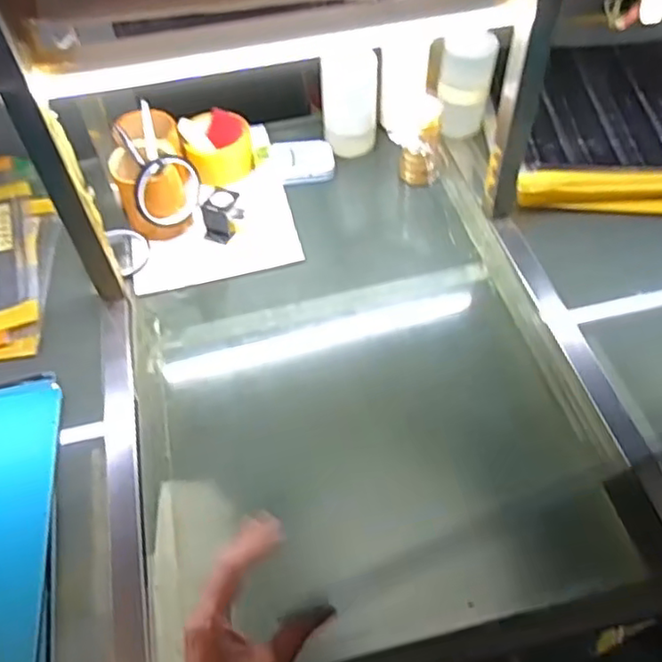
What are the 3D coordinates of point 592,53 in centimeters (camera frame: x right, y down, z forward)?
(45.3, -48.0, 108.6)

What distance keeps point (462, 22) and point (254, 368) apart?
56.2cm

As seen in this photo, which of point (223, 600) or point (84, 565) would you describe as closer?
point (223, 600)

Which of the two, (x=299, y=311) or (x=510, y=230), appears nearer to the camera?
(x=299, y=311)

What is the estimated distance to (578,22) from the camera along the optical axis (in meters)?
1.078

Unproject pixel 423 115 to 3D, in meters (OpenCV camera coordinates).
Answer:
(0.142, -0.329, 0.955)

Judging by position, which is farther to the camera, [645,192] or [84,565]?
[645,192]

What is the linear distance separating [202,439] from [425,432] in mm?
236

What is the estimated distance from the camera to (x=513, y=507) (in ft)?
2.006

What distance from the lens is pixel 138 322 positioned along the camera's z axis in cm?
76.3

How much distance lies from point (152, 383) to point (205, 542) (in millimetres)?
193

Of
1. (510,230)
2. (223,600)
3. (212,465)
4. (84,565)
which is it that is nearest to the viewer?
(223,600)

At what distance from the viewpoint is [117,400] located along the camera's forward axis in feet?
2.257

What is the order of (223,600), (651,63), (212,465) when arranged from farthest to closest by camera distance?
(651,63), (212,465), (223,600)

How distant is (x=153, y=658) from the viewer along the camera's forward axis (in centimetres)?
53.6

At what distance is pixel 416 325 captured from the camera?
740mm

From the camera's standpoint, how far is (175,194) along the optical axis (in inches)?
31.48

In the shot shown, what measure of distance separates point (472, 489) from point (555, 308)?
0.261m

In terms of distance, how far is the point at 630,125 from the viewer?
0.949 metres

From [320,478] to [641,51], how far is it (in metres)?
0.957

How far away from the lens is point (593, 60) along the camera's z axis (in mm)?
1072

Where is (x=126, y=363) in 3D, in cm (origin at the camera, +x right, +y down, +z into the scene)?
(-23.5, 3.7, 72.0)

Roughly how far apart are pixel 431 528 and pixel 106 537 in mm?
312
